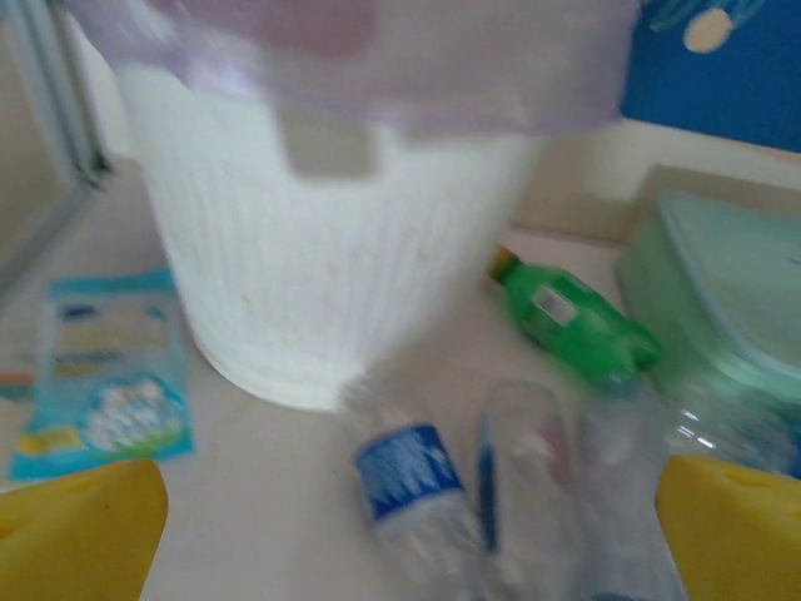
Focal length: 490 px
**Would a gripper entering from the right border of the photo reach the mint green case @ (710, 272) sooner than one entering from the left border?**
Yes

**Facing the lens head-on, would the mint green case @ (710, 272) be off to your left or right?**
Left

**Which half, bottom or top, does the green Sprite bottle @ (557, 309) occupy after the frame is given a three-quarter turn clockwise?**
Top

